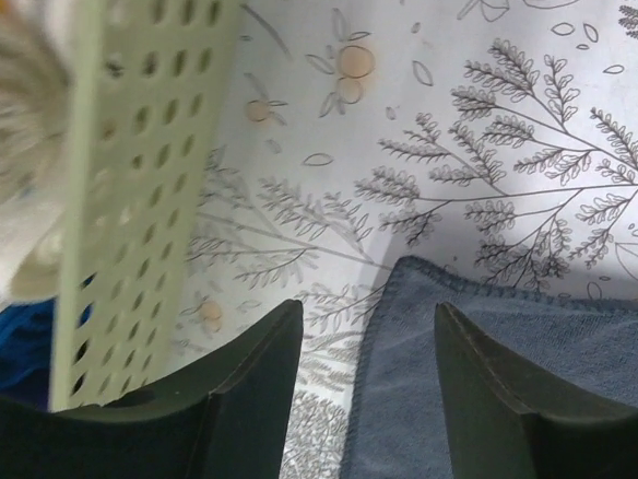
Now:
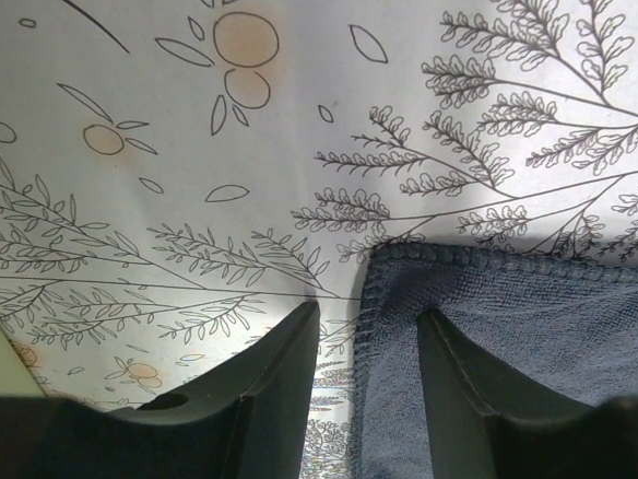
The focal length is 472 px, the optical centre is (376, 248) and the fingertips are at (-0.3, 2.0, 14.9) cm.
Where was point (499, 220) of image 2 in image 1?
[494, 212]
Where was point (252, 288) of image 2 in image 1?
[313, 242]
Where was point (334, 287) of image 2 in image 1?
[371, 252]
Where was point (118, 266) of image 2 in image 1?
[230, 206]
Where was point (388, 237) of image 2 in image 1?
[415, 214]
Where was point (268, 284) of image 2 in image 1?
[324, 241]
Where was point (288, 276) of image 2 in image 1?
[340, 236]
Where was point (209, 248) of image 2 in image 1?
[293, 202]
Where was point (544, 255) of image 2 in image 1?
[527, 251]
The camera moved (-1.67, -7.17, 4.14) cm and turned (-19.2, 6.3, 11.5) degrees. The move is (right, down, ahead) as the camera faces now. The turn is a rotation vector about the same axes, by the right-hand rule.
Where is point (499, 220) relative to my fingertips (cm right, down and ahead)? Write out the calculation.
Same point in image 1: (494, 212)
Lens distortion: small
Without the rotation = (494, 212) rotated by (19.2, -6.3, -11.5) degrees = (422, 26)
Disparity in y = 26 - 220 = -194 px
Pixels from centre = 26 - 248 = -222 px
Depth = (focal length * move down - pixels from centre * move ahead) / disparity = (472 * (-7.17) - (-222) * 4.14) / (-194) = (-3384.24 - (-919.08)) / (-194) = -2465.16 / (-194) = 12.7 cm
Right of the camera = (x - centre x) * depth / focal length = (499 - 376) * 12.7 / 472 = 3.3 cm
Down from the camera = (y - centre y) * depth / focal length = (220 - 248) * 12.7 / 472 = -0.8 cm
From the fingertips = (right, down, depth) - fingertips = (3.3, -0.8, 12.7) - (-0.3, 2.0, 14.9) = (3.6, -2.8, -2.2) cm
Between the fingers? no
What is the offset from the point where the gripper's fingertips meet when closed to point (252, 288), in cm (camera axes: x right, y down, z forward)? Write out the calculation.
Same point in image 1: (313, 242)
Lens distortion: small
Without the rotation = (313, 242) rotated by (19.2, -6.3, -11.5) degrees = (237, 96)
Disparity in y = 96 - 288 = -192 px
Pixels from centre = 96 - 248 = -152 px
Depth = (focal length * move down - pixels from centre * move ahead) / disparity = (472 * (-7.17) - (-152) * 4.14) / (-192) = (-3384.24 - (-629.28)) / (-192) = -2754.96 / (-192) = 14.3 cm
Right of the camera = (x - centre x) * depth / focal length = (252 - 376) * 14.3 / 472 = -3.8 cm
Down from the camera = (y - centre y) * depth / focal length = (288 - 248) * 14.3 / 472 = 1.2 cm
From the fingertips = (right, down, depth) - fingertips = (-3.8, 1.2, 14.3) - (-0.3, 2.0, 14.9) = (-3.5, -0.8, -0.6) cm
Between the fingers? maybe
